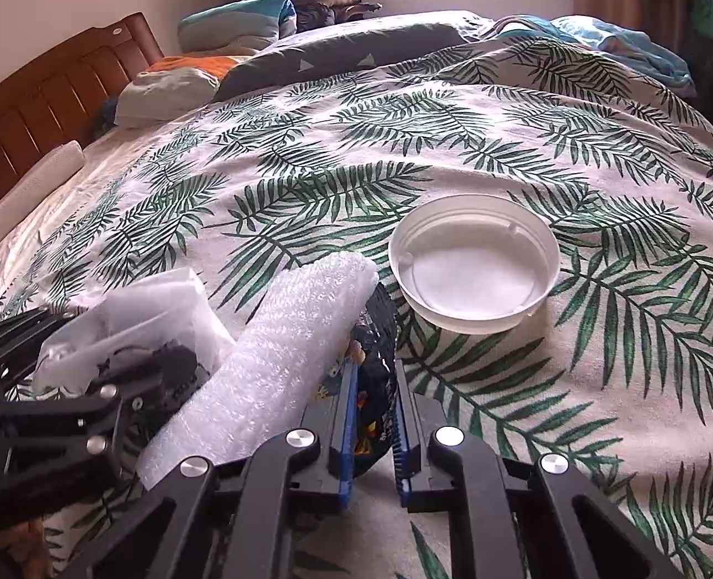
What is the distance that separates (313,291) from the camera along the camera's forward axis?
0.473 feet

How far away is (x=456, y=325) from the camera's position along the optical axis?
14.8 cm

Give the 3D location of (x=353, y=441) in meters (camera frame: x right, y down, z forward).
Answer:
(-0.001, 0.040, 0.084)

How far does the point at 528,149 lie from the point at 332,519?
0.996ft

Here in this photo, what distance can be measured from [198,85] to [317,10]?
623mm

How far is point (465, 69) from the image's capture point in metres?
0.41

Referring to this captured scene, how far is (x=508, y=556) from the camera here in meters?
0.04

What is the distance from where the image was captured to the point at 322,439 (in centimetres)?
8.1

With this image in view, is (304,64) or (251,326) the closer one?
(251,326)

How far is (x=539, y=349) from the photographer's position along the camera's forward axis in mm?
137

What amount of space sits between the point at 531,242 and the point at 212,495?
0.19m

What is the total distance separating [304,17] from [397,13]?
0.61m

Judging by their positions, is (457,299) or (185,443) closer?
(185,443)

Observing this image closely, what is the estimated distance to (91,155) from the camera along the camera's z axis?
2.833 feet

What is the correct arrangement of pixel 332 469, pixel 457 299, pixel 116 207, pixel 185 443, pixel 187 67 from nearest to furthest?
pixel 332 469
pixel 185 443
pixel 457 299
pixel 116 207
pixel 187 67

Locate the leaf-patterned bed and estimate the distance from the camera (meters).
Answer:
[618,283], 0.148 meters

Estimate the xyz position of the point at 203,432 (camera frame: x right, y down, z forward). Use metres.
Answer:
(-0.058, 0.054, 0.111)

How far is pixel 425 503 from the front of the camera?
0.07 meters

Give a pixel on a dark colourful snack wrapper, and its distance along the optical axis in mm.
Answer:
[376, 359], 119 mm
